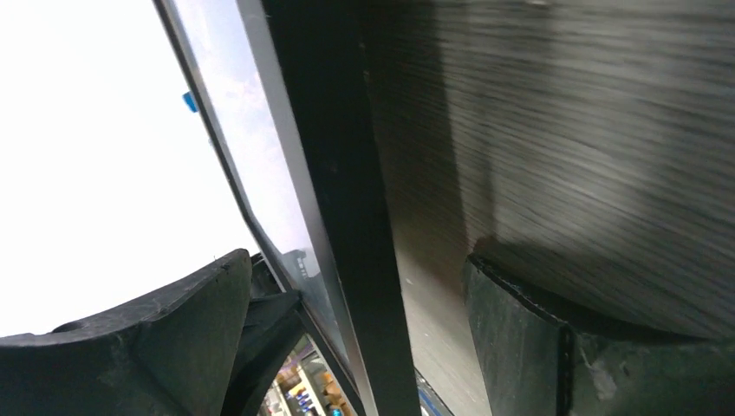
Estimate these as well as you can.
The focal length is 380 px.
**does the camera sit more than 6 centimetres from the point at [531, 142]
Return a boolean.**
True

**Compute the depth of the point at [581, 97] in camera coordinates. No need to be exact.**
Roughly 8 centimetres.

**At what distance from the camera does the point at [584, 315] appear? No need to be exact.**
Roughly 8 centimetres.

